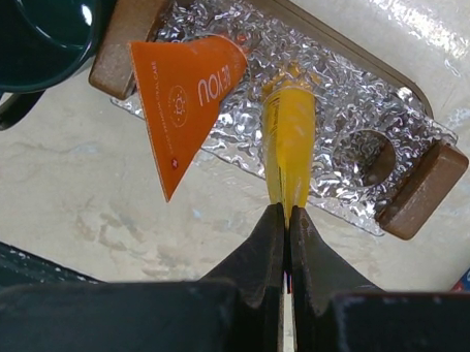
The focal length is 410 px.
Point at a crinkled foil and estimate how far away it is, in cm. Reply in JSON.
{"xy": [365, 114], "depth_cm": 21.4}
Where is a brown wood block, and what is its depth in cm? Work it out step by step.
Pixel: (443, 164)
Endpoints: (390, 232), (456, 148)
Size in pixels = sqrt((456 - 390)^2 + (232 - 148)^2) = 107 px
Actual size ≈ 5.8 cm
Distance = focal length * actual size / size in pixels = 410 * 5.8 / 107 = 22.2 cm
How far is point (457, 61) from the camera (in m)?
0.295
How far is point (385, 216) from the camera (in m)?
0.232
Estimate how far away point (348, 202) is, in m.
0.235
